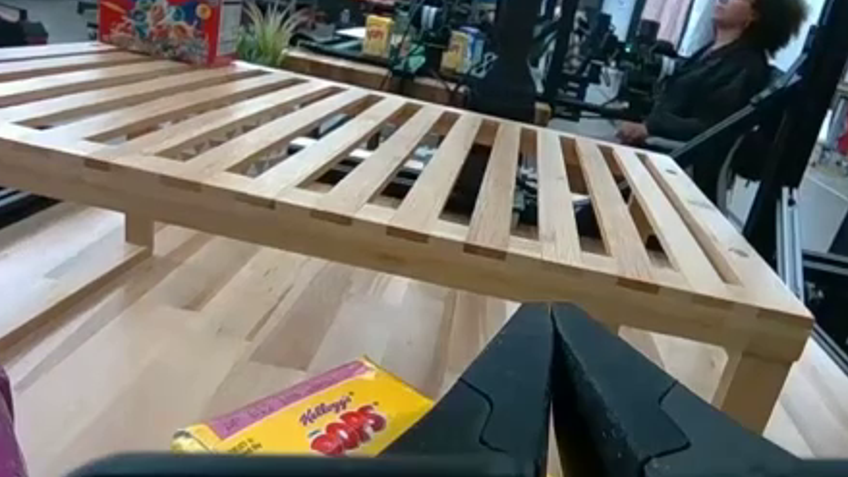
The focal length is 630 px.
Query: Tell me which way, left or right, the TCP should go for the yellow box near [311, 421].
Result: Left, that's it.
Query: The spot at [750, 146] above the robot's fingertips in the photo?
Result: Yes.
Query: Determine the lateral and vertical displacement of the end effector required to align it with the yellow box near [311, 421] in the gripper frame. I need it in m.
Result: It's 0.066 m left and 0.065 m down in the gripper's frame.
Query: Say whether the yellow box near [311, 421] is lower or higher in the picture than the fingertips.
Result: The yellow box near [311, 421] is lower in the picture.
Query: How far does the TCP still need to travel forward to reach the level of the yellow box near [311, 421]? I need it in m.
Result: The yellow box near [311, 421]: 0.059 m.
